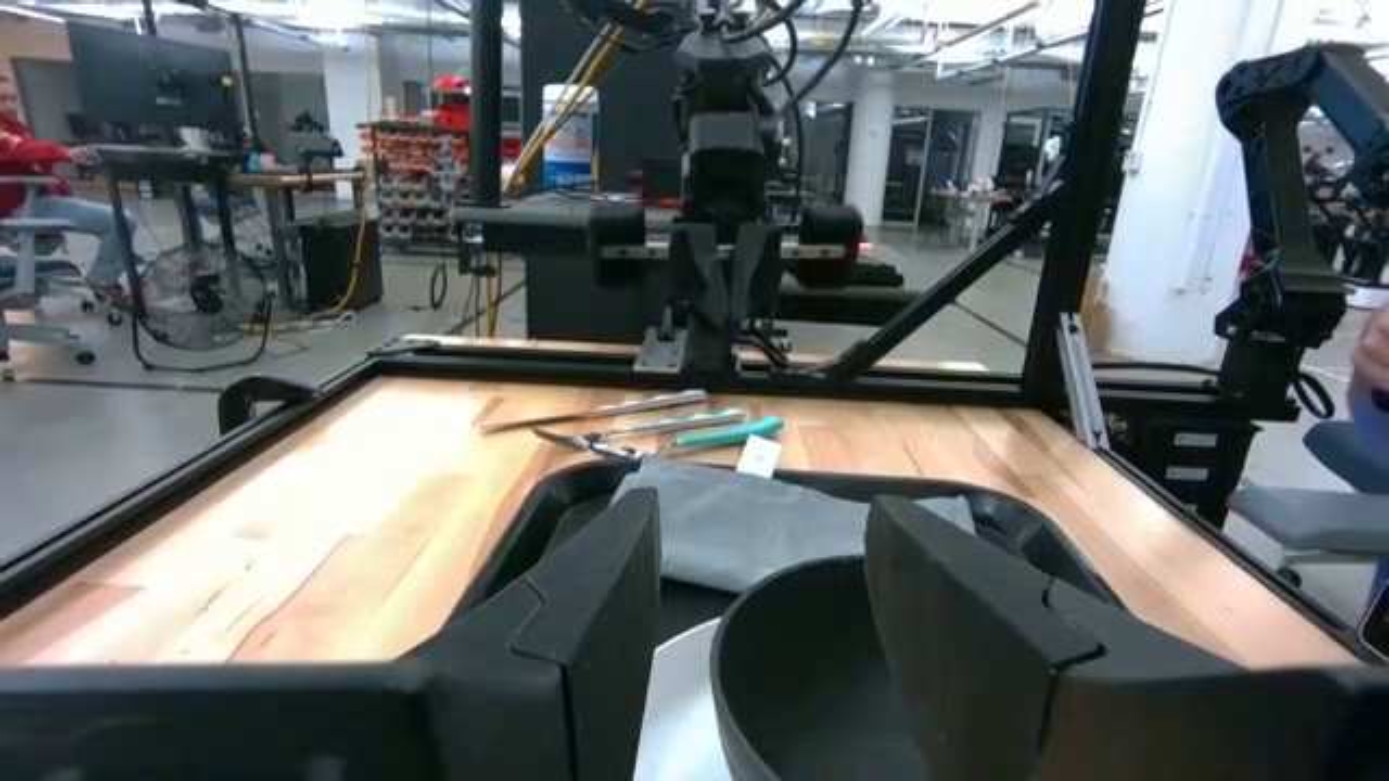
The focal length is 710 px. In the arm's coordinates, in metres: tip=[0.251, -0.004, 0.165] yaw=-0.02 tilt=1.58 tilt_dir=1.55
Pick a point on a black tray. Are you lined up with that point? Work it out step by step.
Black tray: pixel (571, 495)
Going straight down, the gripper lands: below the picture
Offset right in the picture ≈ -0.098 m
Offset up in the picture ≈ 0.376 m
Picture right, in the arm's axes = (cos(yaw), sin(yaw)) = (cos(-0.02), sin(-0.02)) = (1.000, -0.020)
Picture up, in the arm's axes = (-sin(yaw), cos(yaw)) = (0.020, 1.000)
Move = offset right × picture right + offset up × picture up = -0.098 × (1.000, -0.020) + 0.376 × (0.020, 1.000) = (-0.090, 0.378) m
Goal = tip + move = (0.251, -0.004) + (-0.090, 0.378) = (0.161, 0.374) m
Length of the move = √((-0.090)² + 0.378²) = 0.389 m
Lined up (within 0.02 m)? 0.389 ≥ 0.02, so no
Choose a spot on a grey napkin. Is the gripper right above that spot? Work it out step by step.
Grey napkin: pixel (749, 523)
Going straight down, the gripper lands: below the picture
Offset right in the picture ≈ 0.030 m
Offset up in the picture ≈ 0.302 m
Picture right, in the arm's axes = (cos(yaw), sin(yaw)) = (cos(-0.02), sin(-0.02)) = (1.000, -0.020)
Picture up, in the arm's axes = (-sin(yaw), cos(yaw)) = (0.020, 1.000)
Move = offset right × picture right + offset up × picture up = 0.030 × (1.000, -0.020) + 0.302 × (0.020, 1.000) = (0.036, 0.301) m
Goal = tip + move = (0.251, -0.004) + (0.036, 0.301) = (0.287, 0.297) m
Length of the move = √(0.036² + 0.301²) = 0.303 m
Lined up (within 0.02 m)? 0.303 ≥ 0.02, so no
